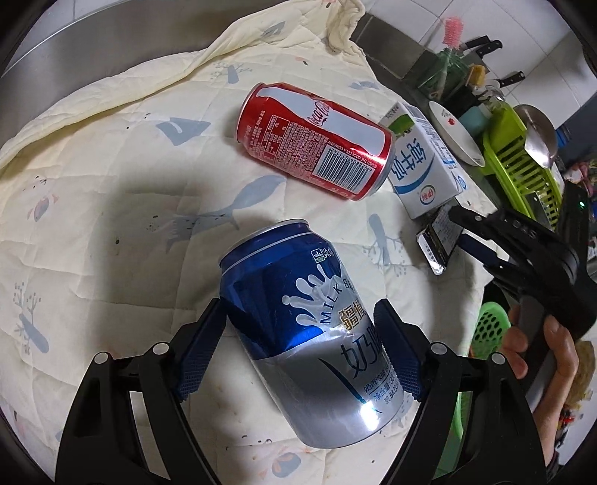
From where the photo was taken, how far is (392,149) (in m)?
0.145

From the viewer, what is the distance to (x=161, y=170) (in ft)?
0.478

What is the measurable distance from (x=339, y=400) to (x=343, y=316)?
38 mm

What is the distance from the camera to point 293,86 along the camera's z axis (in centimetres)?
14.4

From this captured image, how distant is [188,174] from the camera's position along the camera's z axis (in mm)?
153

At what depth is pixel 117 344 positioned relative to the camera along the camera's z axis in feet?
0.314

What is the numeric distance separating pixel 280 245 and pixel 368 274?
0.332 ft

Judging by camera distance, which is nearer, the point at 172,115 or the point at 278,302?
the point at 278,302

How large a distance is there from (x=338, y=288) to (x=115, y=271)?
13.6 cm

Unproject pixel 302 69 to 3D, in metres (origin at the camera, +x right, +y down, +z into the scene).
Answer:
(0.002, -0.250, 0.268)

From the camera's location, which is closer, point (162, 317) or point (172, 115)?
point (162, 317)

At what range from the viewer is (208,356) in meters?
0.089

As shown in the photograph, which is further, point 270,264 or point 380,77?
point 380,77

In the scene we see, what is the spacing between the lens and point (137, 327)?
105mm

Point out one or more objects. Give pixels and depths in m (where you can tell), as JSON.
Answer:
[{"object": "white milk carton", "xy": [424, 163], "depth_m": 0.183}, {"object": "cream quilted cloth", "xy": [93, 209]}, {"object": "red cola can", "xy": [315, 140], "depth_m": 0.141}]

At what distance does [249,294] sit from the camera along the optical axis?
3.77 inches

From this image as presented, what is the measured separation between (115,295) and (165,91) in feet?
0.665

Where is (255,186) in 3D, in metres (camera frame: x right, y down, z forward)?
(-0.034, -0.041, 0.169)
